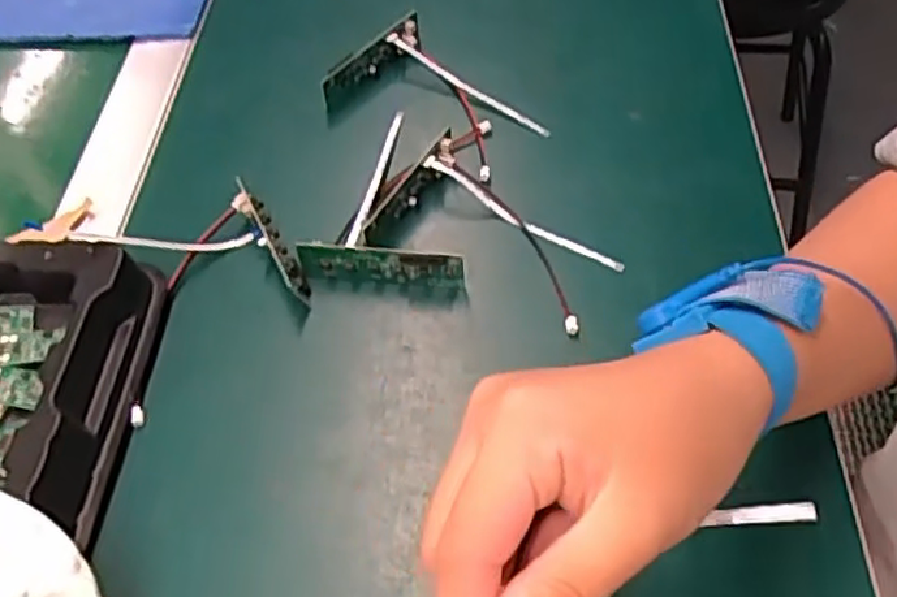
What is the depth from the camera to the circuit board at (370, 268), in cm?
41.4
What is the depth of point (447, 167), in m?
0.421
